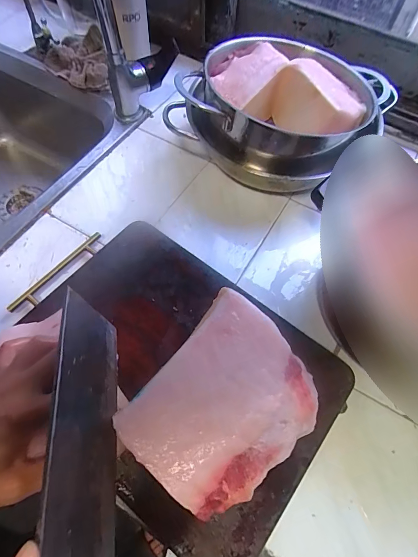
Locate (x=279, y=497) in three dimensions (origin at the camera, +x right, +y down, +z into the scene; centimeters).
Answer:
(6.9, 21.4, 32.5)

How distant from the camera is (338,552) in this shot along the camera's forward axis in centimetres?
32.5

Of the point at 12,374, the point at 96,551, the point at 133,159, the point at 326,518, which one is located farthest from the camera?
the point at 133,159

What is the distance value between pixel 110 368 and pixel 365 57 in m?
0.681

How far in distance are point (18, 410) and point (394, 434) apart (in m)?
0.370

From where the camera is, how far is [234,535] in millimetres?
309

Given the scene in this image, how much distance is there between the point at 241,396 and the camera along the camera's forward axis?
25.1cm

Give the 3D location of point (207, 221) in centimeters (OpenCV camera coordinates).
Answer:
(-0.2, -8.7, 50.7)

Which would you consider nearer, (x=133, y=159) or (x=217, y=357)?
(x=217, y=357)

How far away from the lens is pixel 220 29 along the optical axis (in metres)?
0.636

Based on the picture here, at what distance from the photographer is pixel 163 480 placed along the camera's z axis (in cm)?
23.6

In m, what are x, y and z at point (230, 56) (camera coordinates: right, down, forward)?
(0.034, -0.349, 0.521)

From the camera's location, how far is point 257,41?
20.68 inches

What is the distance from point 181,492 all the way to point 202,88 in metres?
0.523

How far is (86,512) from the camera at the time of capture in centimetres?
21.1

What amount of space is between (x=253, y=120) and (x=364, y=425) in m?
0.389

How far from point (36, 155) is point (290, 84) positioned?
0.617 m

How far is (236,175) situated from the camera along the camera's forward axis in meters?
0.496

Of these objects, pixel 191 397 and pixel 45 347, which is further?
pixel 45 347

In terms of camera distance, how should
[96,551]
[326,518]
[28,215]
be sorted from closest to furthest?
[96,551] → [326,518] → [28,215]

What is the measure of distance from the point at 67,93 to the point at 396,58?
60.5cm

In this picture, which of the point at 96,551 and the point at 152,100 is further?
the point at 152,100

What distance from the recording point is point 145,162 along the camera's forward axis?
56.0 cm
